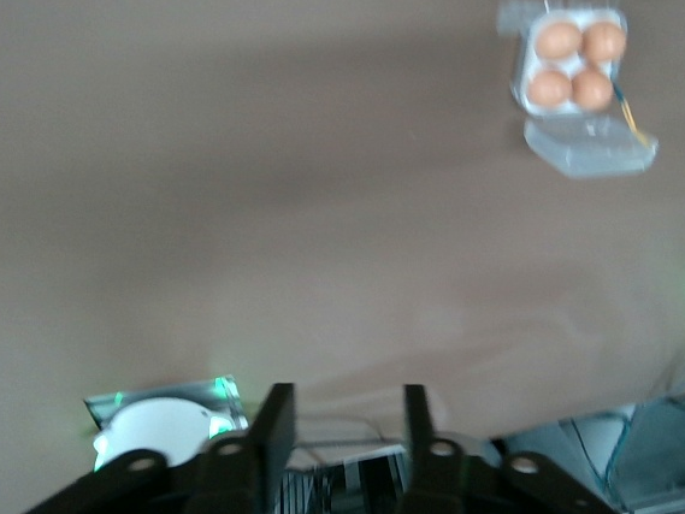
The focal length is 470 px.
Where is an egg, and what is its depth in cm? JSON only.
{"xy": [557, 41], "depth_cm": 45.5}
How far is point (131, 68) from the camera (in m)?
0.42
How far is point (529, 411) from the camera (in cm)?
87.2
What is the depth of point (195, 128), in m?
0.46
